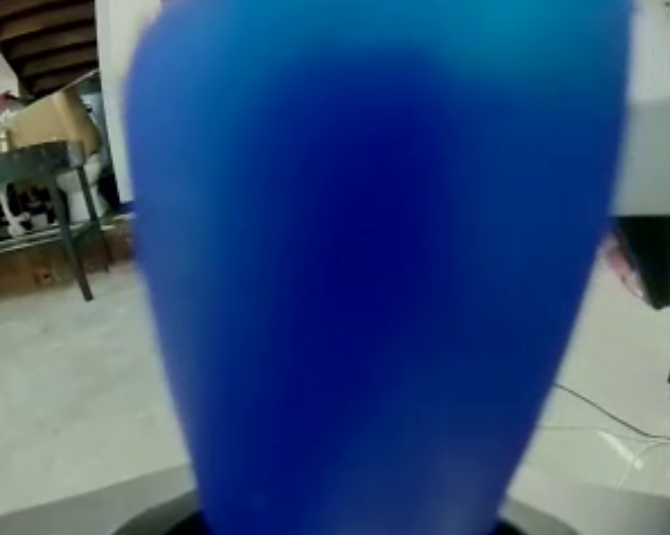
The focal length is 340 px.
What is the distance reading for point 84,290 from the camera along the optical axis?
1.61 m

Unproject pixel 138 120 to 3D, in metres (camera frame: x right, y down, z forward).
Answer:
(-0.060, -0.046, 0.093)

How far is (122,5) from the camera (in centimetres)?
185.9

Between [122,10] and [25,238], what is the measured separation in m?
1.71

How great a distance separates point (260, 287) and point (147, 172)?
4.6 centimetres

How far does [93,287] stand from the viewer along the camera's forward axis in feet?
5.87

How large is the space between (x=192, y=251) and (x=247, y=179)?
0.03 meters

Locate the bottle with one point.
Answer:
[373,220]

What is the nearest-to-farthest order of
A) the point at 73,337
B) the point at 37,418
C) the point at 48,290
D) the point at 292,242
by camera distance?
the point at 292,242
the point at 37,418
the point at 73,337
the point at 48,290

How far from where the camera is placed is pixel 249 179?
0.327 ft

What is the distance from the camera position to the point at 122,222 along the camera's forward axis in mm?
1999

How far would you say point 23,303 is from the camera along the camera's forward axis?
5.310ft

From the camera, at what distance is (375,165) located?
99 mm

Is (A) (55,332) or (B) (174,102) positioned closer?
(B) (174,102)

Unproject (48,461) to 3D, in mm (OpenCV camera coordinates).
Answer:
(-855, 564, 739)

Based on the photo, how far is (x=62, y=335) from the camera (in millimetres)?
1337

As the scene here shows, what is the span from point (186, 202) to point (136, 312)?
1730 millimetres

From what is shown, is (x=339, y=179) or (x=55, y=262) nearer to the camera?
(x=339, y=179)
